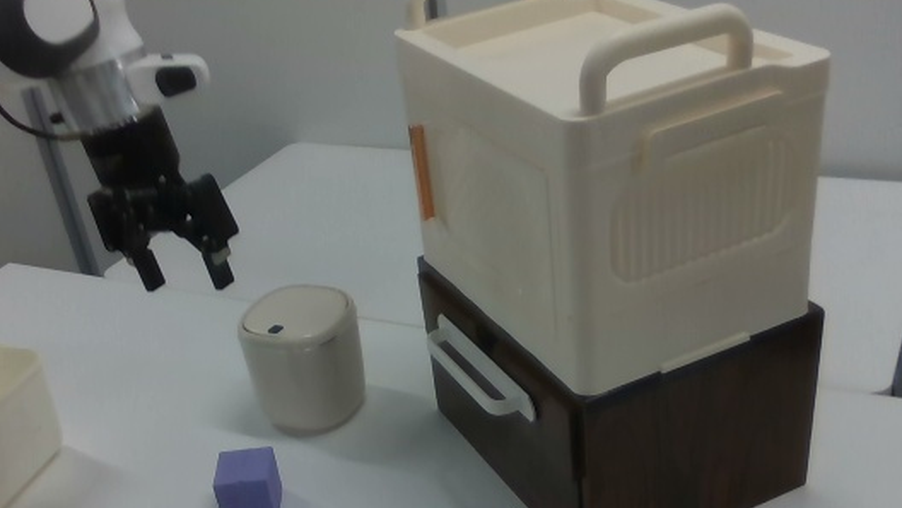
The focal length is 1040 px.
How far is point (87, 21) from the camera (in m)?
0.801
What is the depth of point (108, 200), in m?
0.967
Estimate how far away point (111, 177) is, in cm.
89.7
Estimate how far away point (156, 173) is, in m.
0.900
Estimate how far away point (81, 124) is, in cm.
87.0
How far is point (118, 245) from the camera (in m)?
0.989
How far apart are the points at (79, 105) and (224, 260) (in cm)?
17.9
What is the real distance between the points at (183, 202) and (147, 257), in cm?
9.0
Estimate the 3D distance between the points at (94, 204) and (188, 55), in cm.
17.1
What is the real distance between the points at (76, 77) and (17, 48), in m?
0.094
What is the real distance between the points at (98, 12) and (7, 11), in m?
0.103
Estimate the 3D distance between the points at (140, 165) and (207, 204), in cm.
6.5
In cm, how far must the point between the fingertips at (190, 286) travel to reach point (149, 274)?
4.7
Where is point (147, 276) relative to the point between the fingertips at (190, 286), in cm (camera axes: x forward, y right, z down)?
1.2, -4.4, -1.1
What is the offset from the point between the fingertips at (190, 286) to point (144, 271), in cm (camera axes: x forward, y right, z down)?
0.9, -4.6, -1.6
